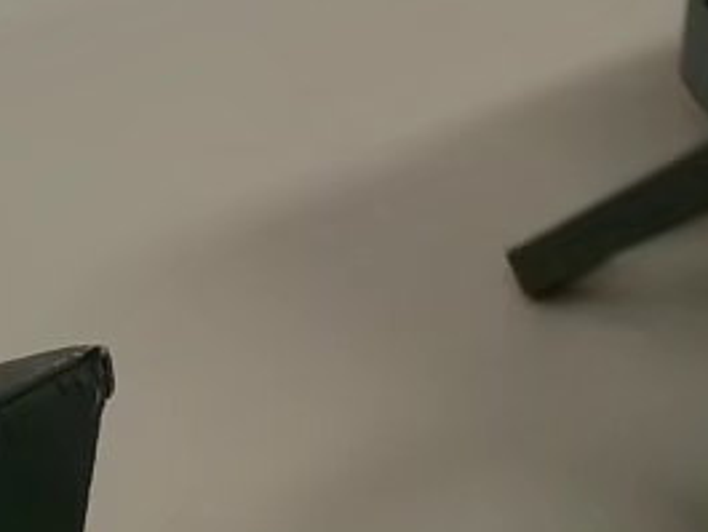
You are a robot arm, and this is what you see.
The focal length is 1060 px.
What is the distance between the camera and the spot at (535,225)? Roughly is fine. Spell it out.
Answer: ten inches
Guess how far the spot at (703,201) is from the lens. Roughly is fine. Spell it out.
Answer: seven inches
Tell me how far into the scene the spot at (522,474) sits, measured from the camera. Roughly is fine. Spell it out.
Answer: seven inches
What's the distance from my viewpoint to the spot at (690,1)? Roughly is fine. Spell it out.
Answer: ten inches
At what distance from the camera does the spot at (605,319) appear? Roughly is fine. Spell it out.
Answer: nine inches
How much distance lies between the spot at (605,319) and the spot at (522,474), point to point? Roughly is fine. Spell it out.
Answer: two inches
